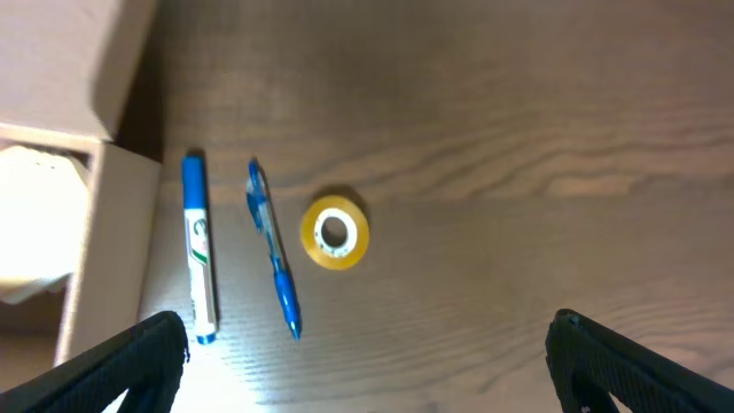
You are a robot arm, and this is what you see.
The z-distance from the camera to the surface at (x=582, y=56) is 14.4 inches.
Checking the surface at (x=705, y=122) against the surface at (x=43, y=317), the one with less depth is the surface at (x=43, y=317).
Looking through the camera, the surface at (x=83, y=41) is about 7.5 inches away.
The surface at (x=733, y=155) has a depth from the camera of 16.2 inches.
The surface at (x=594, y=394) appears at a camera distance of 3.2 inches.
